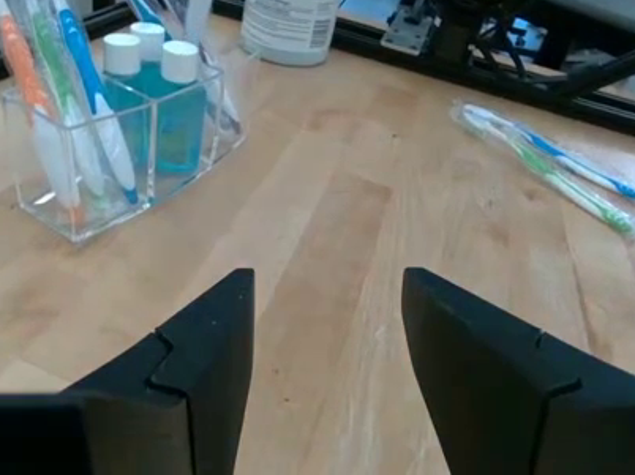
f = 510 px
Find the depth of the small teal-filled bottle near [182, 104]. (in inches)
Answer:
12.8
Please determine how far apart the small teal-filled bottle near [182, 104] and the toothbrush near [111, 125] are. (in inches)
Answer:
2.0
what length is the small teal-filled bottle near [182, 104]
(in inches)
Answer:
3.5
